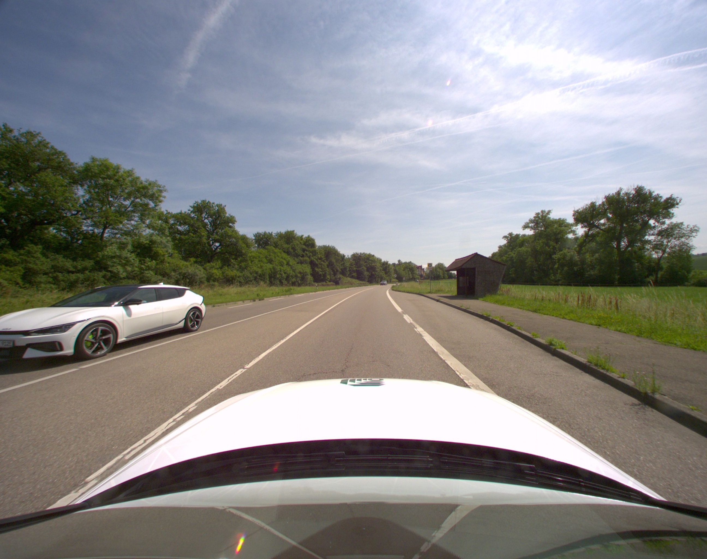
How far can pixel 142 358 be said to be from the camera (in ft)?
18.0

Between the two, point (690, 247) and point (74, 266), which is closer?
point (74, 266)

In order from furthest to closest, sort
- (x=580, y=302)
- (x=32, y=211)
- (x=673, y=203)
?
(x=673, y=203), (x=32, y=211), (x=580, y=302)

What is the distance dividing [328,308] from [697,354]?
13136 millimetres

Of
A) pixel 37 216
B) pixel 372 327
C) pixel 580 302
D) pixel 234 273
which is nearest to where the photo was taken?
pixel 372 327

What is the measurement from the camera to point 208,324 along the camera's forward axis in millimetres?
9119

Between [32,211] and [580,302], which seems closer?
[580,302]

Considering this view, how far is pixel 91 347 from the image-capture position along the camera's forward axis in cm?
558

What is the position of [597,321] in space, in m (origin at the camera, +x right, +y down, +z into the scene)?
(7.08, 1.26, 7.83)

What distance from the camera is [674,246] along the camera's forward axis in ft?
252

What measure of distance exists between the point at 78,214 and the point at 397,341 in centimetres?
2718

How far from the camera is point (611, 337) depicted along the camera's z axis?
5.80m

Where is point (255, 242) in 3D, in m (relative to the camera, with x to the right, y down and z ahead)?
(-20.06, -6.80, 51.71)

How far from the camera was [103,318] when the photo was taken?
5795 millimetres

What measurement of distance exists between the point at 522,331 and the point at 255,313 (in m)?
11.6

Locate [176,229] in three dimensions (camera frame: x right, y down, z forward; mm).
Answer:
(-24022, -6305, 34850)

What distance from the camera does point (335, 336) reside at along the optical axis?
24.2ft

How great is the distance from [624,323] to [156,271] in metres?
31.3

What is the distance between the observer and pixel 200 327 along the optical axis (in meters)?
8.84

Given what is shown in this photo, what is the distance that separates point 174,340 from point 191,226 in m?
31.1

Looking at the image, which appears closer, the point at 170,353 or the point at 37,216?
the point at 170,353

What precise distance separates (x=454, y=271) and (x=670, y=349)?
18.4m

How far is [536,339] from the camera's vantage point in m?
6.01
